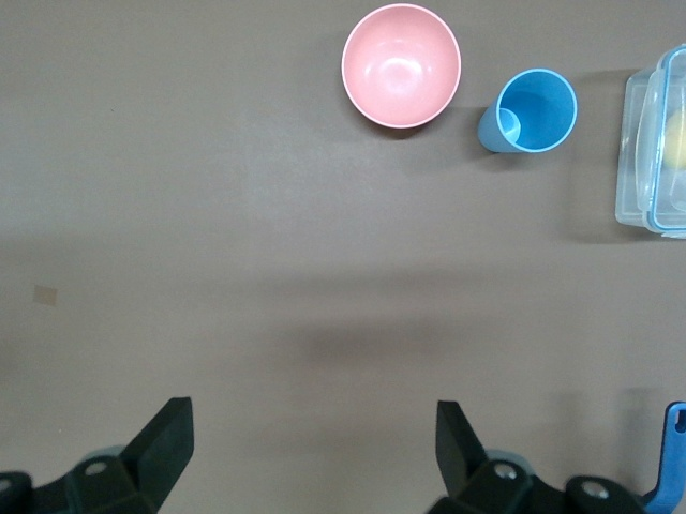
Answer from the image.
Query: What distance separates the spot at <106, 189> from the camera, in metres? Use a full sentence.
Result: The spot at <106, 189> appears at a camera distance of 0.536 m.
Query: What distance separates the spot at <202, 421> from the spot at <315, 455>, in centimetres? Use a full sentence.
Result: The vector from the spot at <202, 421> to the spot at <315, 455> has a length of 16.5 cm.
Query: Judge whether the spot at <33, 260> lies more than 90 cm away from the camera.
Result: No
